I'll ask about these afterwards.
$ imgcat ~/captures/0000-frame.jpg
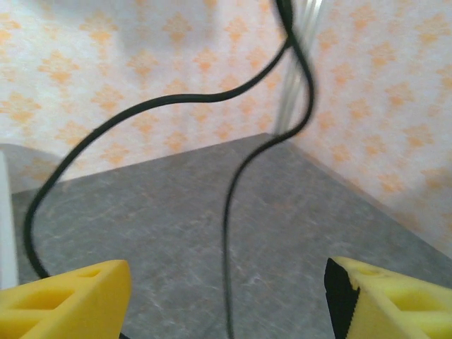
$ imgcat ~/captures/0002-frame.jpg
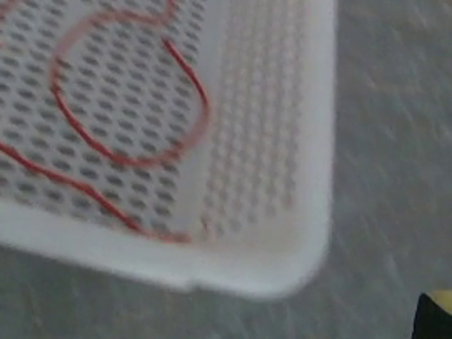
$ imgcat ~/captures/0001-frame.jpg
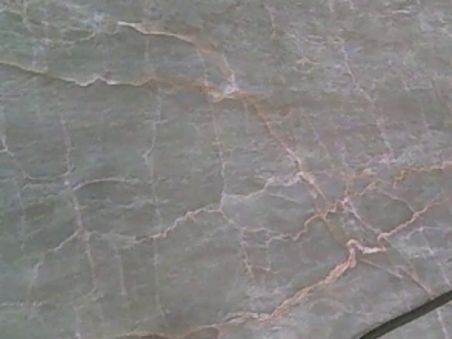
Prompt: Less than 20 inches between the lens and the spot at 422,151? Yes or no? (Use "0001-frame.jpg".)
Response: Yes.

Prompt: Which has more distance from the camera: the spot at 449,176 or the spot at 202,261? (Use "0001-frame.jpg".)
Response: spot at 449,176

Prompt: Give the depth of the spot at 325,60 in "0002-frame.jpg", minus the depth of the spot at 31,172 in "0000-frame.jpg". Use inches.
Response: -6.5

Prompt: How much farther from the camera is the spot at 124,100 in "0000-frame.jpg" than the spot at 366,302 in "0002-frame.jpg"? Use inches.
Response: 4.9

